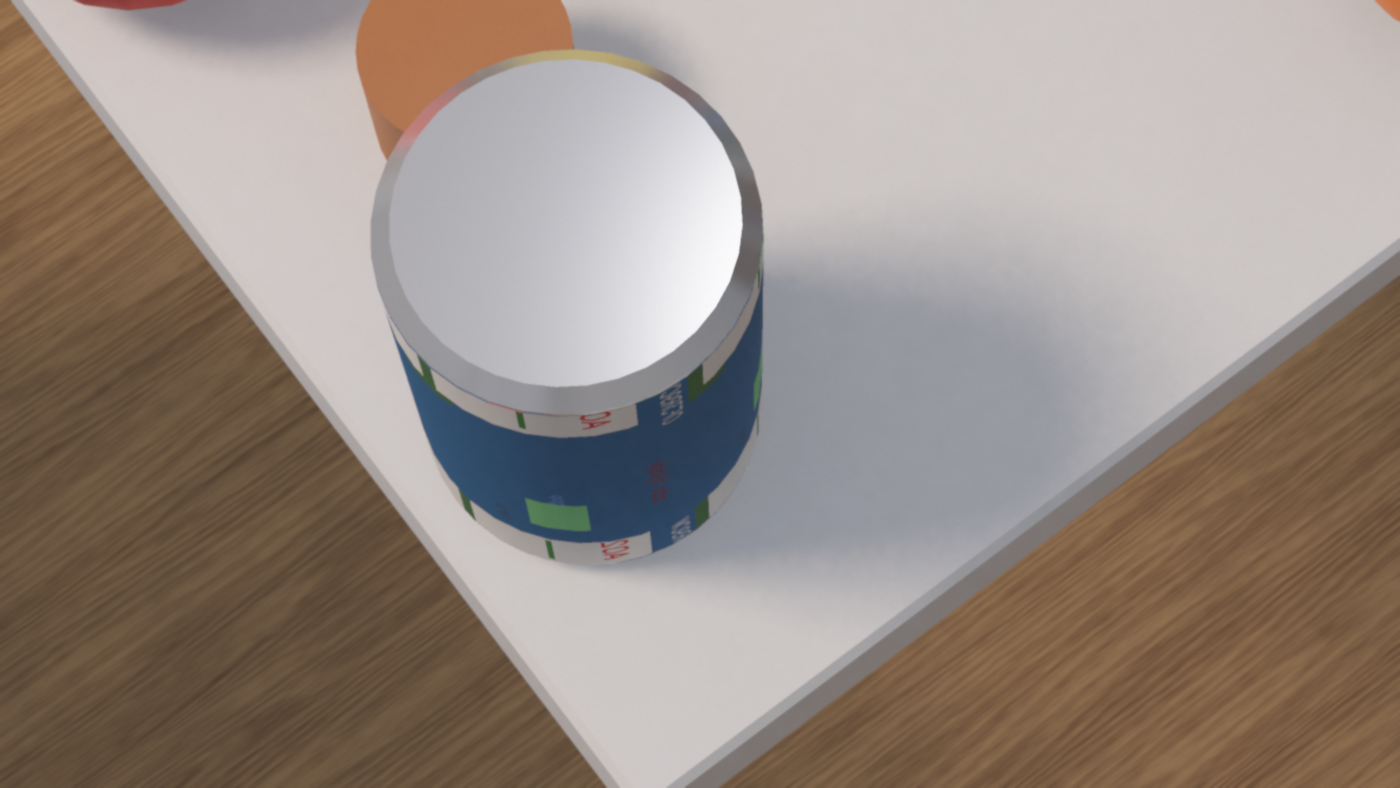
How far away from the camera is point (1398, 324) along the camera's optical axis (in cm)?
151.0

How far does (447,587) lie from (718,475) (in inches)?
33.66

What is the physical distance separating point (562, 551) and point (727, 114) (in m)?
0.114

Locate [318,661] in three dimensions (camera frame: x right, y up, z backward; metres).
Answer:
(-0.185, -0.130, -1.462)

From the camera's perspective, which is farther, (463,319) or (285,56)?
(285,56)

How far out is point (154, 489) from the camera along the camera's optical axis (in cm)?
149.2

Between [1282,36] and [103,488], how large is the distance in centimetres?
91.6

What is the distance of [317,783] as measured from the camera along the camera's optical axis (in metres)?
1.443

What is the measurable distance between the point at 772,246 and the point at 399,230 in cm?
13.7

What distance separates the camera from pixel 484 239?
1.844 ft

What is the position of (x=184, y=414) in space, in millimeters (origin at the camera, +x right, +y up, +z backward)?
(-257, -10, -1505)

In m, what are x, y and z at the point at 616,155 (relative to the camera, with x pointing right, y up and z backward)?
(-0.016, 0.045, -0.567)

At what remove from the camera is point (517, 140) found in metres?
0.568

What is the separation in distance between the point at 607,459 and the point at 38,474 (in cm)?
96.5

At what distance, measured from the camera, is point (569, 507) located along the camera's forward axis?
2.003ft

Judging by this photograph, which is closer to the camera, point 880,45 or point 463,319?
point 463,319

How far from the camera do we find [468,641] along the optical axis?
1.464m

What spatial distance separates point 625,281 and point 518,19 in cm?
12.1

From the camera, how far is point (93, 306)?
152.4 centimetres

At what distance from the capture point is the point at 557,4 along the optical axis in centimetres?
66.1
